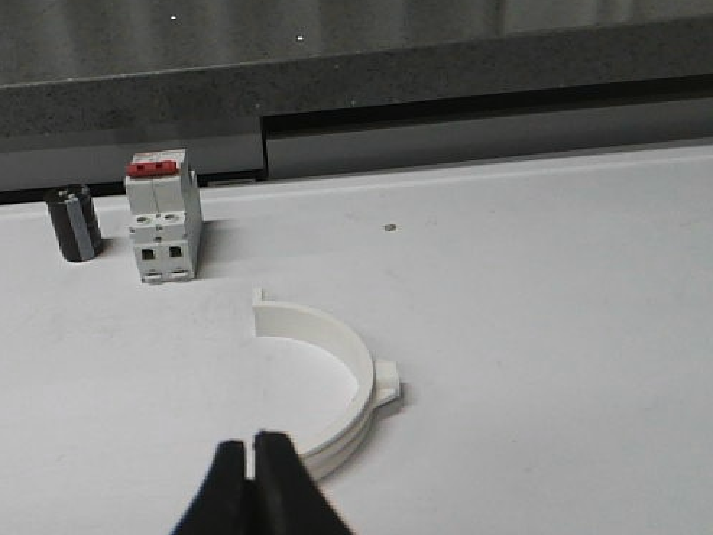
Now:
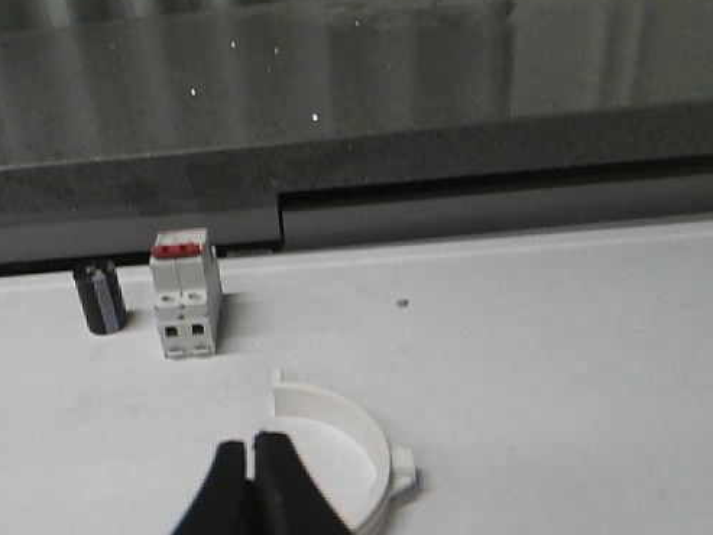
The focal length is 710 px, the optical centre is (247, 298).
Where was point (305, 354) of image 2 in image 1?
[288, 278]
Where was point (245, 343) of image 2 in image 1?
[225, 268]
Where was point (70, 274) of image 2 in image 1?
[43, 203]
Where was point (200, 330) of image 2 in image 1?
[178, 252]
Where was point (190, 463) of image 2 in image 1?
[166, 383]
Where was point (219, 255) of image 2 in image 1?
[199, 182]
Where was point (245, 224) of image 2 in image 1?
[227, 152]
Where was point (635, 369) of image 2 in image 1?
[629, 286]
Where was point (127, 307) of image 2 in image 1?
[104, 234]
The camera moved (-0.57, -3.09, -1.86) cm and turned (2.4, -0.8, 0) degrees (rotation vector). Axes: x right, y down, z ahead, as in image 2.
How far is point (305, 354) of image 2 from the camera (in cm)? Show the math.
In image 1: (288, 278)
Lens distortion: small
Corrected for the turn = (288, 278) rotated by (-2.4, 0.8, 0) degrees = (298, 308)
Parallax in y = 308 - 354 = -46 px
Pixels from centre = 308 - 298 = 10 px
Depth = (focal length * move down - pixels from centre * move ahead) / parallax = (710 * (-3.09) - 10 * (-1.86)) / (-46) = (-2193.9 - (-18.6)) / (-46) = -2175.3 / (-46) = 47.3 cm
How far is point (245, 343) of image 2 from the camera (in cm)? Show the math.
In image 1: (225, 268)
Lens distortion: small
Corrected for the turn = (225, 268) rotated by (-2.4, 0.8, 0) degrees = (235, 298)
Parallax in y = 298 - 343 = -45 px
Pixels from centre = 298 - 298 = 0 px
Depth = (focal length * move down - pixels from centre * move ahead) / parallax = (710 * (-3.09) - 0 * (-1.86)) / (-45) = (-2193.9 - 0) / (-45) = -2193.9 / (-45) = 48.8 cm
